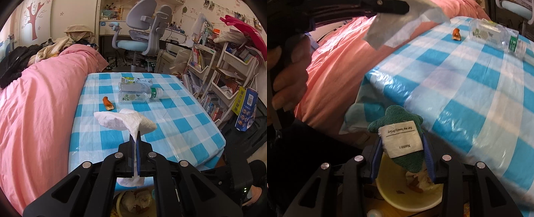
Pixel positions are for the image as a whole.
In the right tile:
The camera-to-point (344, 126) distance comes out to 0.299 m.
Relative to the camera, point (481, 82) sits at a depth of 0.150 m.
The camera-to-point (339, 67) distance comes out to 0.247 m.
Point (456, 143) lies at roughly 0.119 m from the camera.
